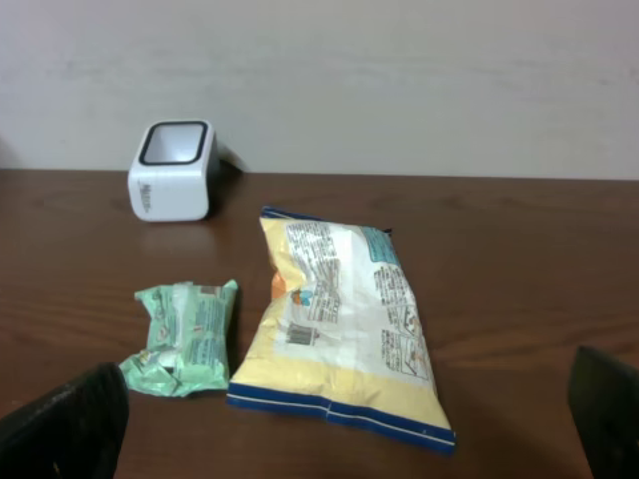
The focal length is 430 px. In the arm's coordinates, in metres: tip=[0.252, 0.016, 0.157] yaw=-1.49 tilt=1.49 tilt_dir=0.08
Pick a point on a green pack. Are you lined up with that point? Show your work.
Green pack: at (177, 367)
Going straight down, the gripper lands: below the image
Error right in the image ~ -0.105 m
Error up in the image ~ 0.135 m
Image right, in the arm's axes = (cos(yaw), sin(yaw)) = (cos(-1.49), sin(-1.49)) = (0.081, -0.997)
Image up, in the arm's axes = (-sin(yaw), cos(yaw)) = (0.997, 0.081)
Move = error right * image right + error up * image up = -0.105 * (0.081, -0.997) + 0.135 * (0.997, 0.081) = (0.126, 0.116) m
Target = tip + move = (0.252, 0.016) + (0.126, 0.116) = (0.378, 0.132) m
Distance to move = sqrt(0.126**2 + 0.116**2) = 0.171 m
Lined up (within 0.02 m)? 0.171 >= 0.02, so no
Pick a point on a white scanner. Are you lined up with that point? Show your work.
White scanner: at (175, 165)
Going straight down, the gripper lands: below the image
Error right in the image ~ -0.186 m
Error up in the image ~ 0.395 m
Image right, in the arm's axes = (cos(yaw), sin(yaw)) = (cos(-1.49), sin(-1.49)) = (0.081, -0.997)
Image up, in the arm's axes = (-sin(yaw), cos(yaw)) = (0.997, 0.081)
Move = error right * image right + error up * image up = -0.186 * (0.081, -0.997) + 0.395 * (0.997, 0.081) = (0.379, 0.217) m
Target = tip + move = (0.252, 0.016) + (0.379, 0.217) = (0.631, 0.233) m
Distance to move = sqrt(0.379**2 + 0.217**2) = 0.437 m
Lined up (within 0.02 m)? 0.437 >= 0.02, so no
